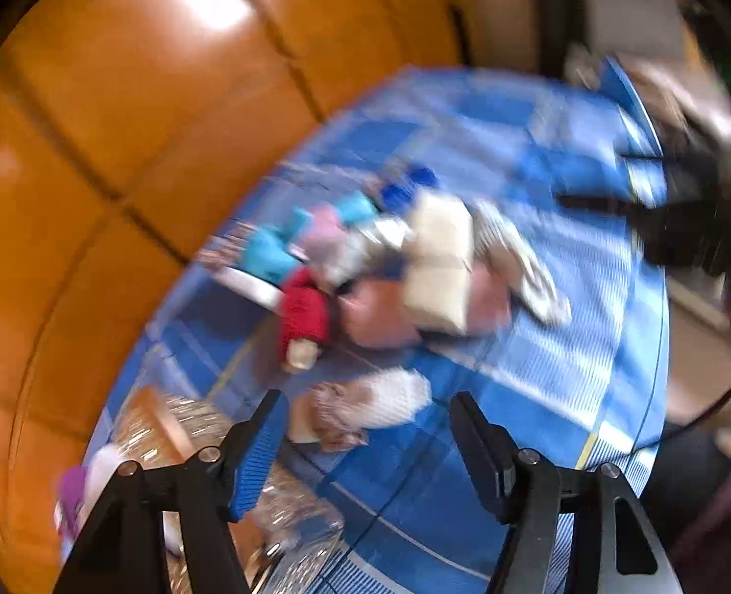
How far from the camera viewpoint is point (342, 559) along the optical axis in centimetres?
15.4

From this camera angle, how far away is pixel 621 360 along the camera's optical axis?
169 mm

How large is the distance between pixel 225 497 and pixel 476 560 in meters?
0.179

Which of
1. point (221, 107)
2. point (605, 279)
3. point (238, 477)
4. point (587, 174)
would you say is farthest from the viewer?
point (221, 107)

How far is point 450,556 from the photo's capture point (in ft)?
0.450

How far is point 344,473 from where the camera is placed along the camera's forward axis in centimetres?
19.3

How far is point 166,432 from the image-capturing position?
0.143m

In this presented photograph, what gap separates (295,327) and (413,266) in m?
0.100

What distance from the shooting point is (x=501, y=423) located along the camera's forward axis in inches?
7.07

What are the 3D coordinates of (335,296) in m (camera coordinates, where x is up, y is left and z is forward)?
(0.001, 0.026, 0.261)

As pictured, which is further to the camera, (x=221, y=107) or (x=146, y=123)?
(x=221, y=107)

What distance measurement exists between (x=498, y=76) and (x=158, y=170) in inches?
27.19

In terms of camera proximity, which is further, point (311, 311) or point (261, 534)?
point (311, 311)

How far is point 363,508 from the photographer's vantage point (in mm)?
174

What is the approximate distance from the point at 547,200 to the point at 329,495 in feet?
1.143

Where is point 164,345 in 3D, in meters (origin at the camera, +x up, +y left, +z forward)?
(-0.061, 0.268, 0.334)

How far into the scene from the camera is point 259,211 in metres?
0.422

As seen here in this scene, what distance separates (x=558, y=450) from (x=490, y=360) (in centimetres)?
8.7

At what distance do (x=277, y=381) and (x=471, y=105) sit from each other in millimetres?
525

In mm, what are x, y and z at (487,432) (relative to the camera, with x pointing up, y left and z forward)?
(-42, -39, 83)

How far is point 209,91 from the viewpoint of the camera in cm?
34.1

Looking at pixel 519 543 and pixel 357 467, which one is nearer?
pixel 519 543

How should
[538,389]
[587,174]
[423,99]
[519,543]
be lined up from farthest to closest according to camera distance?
1. [423,99]
2. [587,174]
3. [538,389]
4. [519,543]
